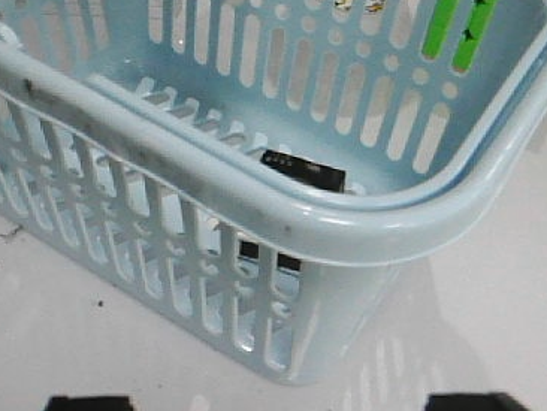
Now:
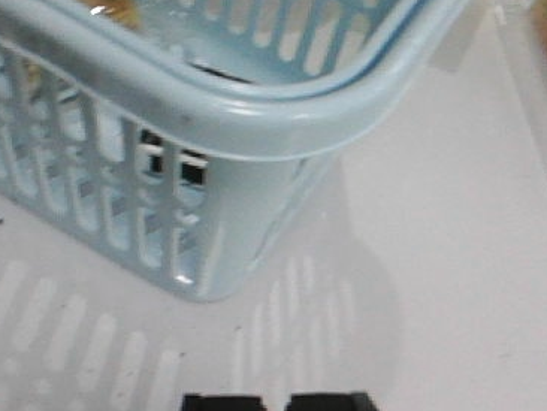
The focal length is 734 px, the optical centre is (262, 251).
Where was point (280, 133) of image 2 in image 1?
[377, 241]
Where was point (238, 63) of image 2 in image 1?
[320, 149]
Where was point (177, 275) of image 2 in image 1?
[269, 360]
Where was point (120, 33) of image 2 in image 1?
[224, 150]
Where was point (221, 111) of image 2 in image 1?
[322, 221]
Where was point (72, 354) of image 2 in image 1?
out of view
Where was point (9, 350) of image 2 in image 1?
out of view
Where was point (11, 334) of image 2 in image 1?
out of view
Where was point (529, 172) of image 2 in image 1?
out of view
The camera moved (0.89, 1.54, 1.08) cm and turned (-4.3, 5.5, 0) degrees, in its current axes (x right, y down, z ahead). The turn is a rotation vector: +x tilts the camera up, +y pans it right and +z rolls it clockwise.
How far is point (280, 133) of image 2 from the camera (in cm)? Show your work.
Match in image 1: (377, 241)
Lens distortion: small
With the camera's turn undone = (377, 241) rotated by (4.3, -5.5, 0) degrees = (306, 186)
Disparity in y = 186 - 133 = 53 px
Pixels from centre = 186 - 251 = -65 px
Depth = (focal length * move down - pixels from centre * move ahead) / disparity = (734 * 1.54 - (-65) * 1.08) / 53 = (1130.36 - (-70.2)) / 53 = 1200.56 / 53 = 22.7 cm
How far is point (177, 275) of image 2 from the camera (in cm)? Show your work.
Match in image 1: (269, 360)
Lens distortion: small
With the camera's turn undone = (269, 360) rotated by (4.3, -5.5, 0) degrees = (199, 304)
Disparity in y = 304 - 275 = 29 px
Pixels from centre = 304 - 251 = 53 px
Depth = (focal length * move down - pixels from centre * move ahead) / disparity = (734 * 1.54 - 53 * 1.08) / 29 = (1130.36 - 57.24) / 29 = 1073.12 / 29 = 37.0 cm
